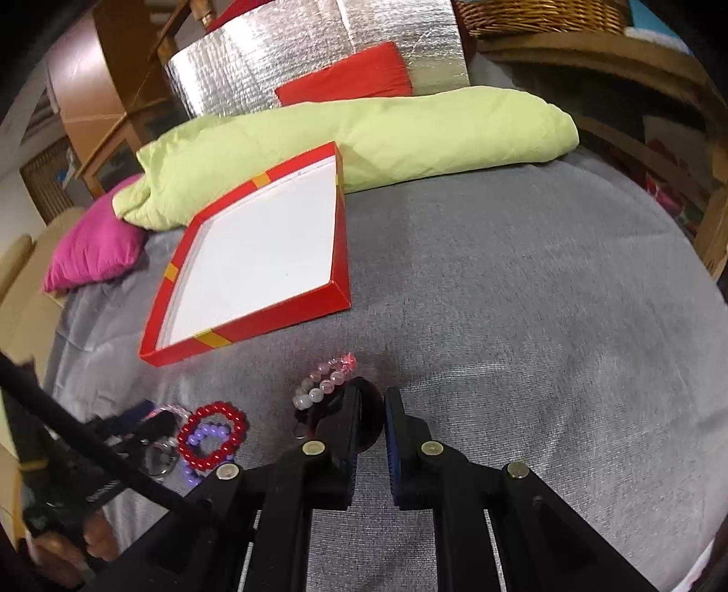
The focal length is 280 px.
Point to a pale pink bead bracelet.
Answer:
(323,380)

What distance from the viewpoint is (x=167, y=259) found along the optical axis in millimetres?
484

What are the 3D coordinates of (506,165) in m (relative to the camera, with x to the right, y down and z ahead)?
(0.197, -0.223, 0.321)

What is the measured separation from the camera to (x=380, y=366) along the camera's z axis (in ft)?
0.59

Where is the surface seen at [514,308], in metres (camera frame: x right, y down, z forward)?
(0.104, -0.009, 0.181)

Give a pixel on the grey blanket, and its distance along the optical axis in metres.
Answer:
(523, 296), 0.185 metres

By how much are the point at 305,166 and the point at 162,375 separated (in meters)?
0.33

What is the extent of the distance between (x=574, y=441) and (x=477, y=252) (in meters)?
0.17

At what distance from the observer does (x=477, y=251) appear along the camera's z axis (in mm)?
225

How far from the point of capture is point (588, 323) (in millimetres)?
154

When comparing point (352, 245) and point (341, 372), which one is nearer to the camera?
point (341, 372)

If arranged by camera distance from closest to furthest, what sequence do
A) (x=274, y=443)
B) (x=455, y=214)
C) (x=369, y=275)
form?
(x=274, y=443) → (x=369, y=275) → (x=455, y=214)

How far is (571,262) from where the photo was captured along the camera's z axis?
0.19 metres

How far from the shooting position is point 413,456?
7.7 cm

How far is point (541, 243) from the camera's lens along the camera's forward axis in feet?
0.70

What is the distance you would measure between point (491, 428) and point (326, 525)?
0.350 feet

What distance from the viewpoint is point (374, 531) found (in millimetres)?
117

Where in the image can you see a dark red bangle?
(371,426)

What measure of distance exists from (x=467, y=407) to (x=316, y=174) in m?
0.33

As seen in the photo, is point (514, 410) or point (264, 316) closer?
point (514, 410)
